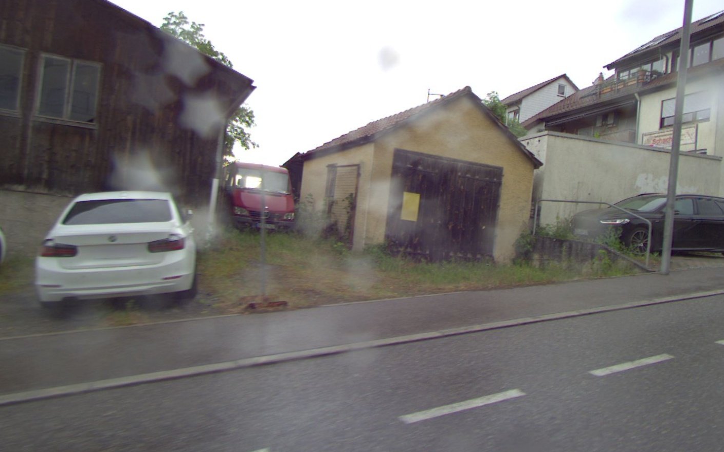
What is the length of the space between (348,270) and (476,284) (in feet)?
8.86

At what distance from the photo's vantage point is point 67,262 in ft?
18.5

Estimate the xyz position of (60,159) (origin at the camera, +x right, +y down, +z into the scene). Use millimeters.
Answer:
(-5764, -1226, 9684)

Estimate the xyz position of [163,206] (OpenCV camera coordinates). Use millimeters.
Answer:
(-2557, -245, 6552)

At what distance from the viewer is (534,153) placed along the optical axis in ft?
44.6

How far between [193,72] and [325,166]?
16.3 feet

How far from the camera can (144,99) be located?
10146 millimetres

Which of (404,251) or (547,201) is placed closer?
(404,251)

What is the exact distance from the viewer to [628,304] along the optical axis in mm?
6992

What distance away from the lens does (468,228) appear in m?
12.5

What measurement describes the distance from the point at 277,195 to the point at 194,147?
4.01 m

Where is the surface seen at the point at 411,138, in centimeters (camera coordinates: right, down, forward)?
(115, -198, 1179)

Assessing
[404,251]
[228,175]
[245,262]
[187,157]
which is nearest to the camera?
[245,262]

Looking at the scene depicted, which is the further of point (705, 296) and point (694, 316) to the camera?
point (705, 296)

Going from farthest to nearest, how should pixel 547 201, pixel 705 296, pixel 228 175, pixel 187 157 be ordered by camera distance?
pixel 228 175, pixel 547 201, pixel 187 157, pixel 705 296

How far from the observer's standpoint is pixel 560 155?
13.4 m

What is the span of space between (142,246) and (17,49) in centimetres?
619

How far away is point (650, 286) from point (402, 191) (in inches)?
214

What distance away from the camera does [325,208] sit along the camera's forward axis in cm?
1361

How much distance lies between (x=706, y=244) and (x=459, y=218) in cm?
589

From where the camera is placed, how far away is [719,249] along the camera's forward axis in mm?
12325

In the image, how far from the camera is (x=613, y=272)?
9.46m

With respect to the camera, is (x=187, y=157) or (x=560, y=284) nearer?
(x=560, y=284)
